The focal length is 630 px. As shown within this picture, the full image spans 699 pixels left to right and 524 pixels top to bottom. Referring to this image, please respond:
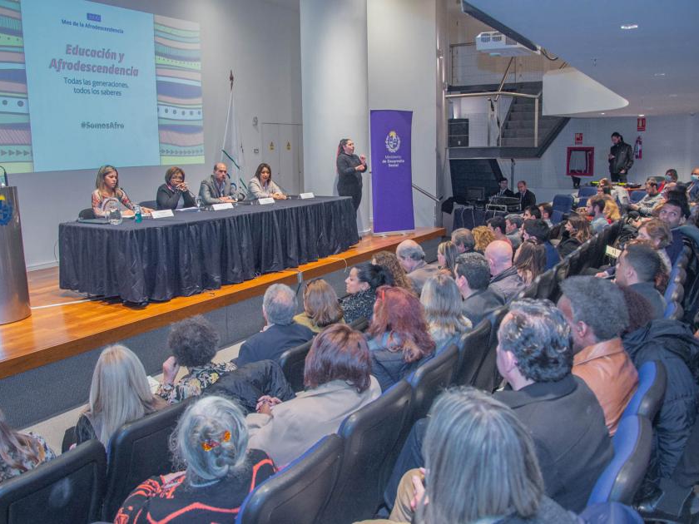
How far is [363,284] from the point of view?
3.84 metres

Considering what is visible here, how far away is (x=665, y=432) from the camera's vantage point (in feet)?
7.76

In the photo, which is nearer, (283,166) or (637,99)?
(637,99)

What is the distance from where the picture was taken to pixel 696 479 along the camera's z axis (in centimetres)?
231

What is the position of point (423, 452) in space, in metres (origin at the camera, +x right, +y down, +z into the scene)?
(0.15, 0.39, 1.26)

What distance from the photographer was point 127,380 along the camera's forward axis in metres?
2.27

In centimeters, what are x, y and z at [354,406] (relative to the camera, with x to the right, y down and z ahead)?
(2, 50, 216)

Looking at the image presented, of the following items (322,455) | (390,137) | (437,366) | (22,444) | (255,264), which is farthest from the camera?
(390,137)

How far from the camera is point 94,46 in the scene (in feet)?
23.0

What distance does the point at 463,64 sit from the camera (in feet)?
44.4

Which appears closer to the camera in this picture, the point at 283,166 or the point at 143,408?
the point at 143,408

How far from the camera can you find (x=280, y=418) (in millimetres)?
2069

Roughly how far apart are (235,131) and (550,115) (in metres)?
5.92

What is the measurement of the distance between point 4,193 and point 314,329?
8.28 feet

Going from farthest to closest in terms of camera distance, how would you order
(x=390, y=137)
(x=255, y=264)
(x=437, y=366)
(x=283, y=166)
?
1. (x=283, y=166)
2. (x=390, y=137)
3. (x=255, y=264)
4. (x=437, y=366)

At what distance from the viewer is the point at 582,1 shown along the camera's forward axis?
2821mm

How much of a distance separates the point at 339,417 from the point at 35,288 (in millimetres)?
4799

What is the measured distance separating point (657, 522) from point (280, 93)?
941cm

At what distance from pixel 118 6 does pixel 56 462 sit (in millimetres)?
7128

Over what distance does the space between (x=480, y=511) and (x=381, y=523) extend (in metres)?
0.48

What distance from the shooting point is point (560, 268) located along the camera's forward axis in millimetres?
4452

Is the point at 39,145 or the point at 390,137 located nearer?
the point at 39,145

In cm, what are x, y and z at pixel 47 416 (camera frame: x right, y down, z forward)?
(-188, 96, 391)
